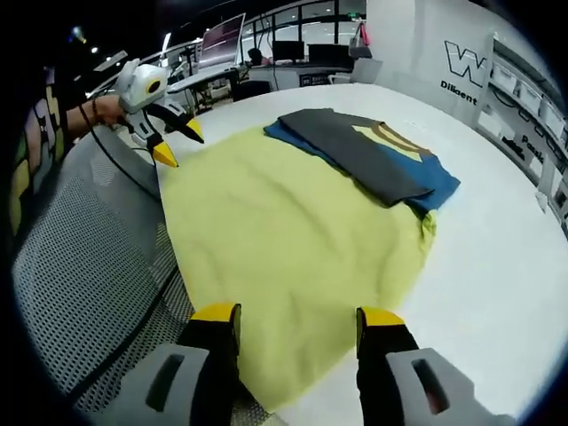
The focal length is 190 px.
Input: What is the distance between the camera and point (366, 222)?
A: 37 cm B: 18 cm
Output: B
Input: depth of point (448, 192)
A: 20 cm B: 10 cm
Output: A
Input: Depth-wise, how much farther is point (279, 74) than point (345, 152)?
A: 1477 cm B: 326 cm C: 153 cm D: 694 cm
Output: C
Input: From point (155, 145), how far is point (345, 152)?
A: 52 cm B: 28 cm
Output: B
Input: Work out how far point (155, 145) is from the camera's viewpoint.
A: 20 cm B: 42 cm
Output: A
Input: How far from point (403, 87) is point (366, 222)?
A: 73 cm B: 117 cm
Output: B
Input: distance from camera to point (403, 87)?
A: 135 cm B: 44 cm C: 77 cm
Output: C
Input: Find the distance between point (343, 316) and the camera.
A: 12 cm B: 7 cm
Output: A
